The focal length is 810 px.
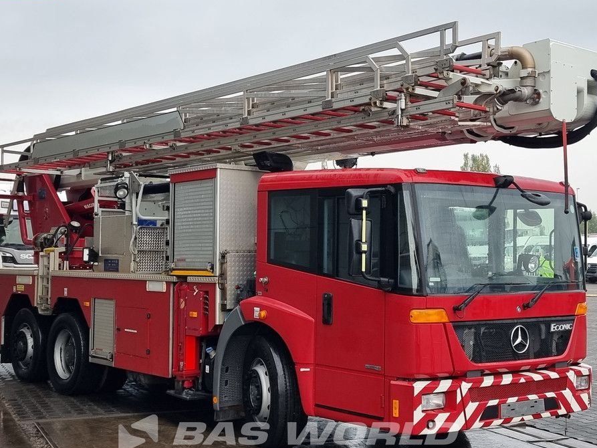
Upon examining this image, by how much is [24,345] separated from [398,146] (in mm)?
6142

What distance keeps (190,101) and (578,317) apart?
4.47 meters

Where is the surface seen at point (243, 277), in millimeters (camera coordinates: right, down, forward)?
(-521, 511, 7689)

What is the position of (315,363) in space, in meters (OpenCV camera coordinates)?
(0.14, 1.17, 6.79)

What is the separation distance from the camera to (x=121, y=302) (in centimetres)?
897

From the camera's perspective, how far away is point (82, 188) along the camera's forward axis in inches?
449

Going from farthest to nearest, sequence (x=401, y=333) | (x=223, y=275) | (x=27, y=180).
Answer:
1. (x=27, y=180)
2. (x=223, y=275)
3. (x=401, y=333)

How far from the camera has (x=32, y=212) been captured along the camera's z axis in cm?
1189

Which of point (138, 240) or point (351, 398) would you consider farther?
point (138, 240)

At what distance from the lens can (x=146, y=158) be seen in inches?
371

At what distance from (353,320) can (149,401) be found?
4.25 metres

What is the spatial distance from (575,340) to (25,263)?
412 inches

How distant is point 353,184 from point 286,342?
1.49m

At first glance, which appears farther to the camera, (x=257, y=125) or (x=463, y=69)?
(x=257, y=125)

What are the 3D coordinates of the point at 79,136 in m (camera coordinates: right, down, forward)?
(-2.85, -1.14, 10.49)

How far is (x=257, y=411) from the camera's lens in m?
7.26

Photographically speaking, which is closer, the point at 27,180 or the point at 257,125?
the point at 257,125

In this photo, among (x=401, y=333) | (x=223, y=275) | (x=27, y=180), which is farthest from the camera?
(x=27, y=180)

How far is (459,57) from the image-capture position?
6696 millimetres

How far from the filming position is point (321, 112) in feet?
23.2

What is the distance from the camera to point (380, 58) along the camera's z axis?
6.78 m

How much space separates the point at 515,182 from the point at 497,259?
76 cm

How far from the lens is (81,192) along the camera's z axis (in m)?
11.5
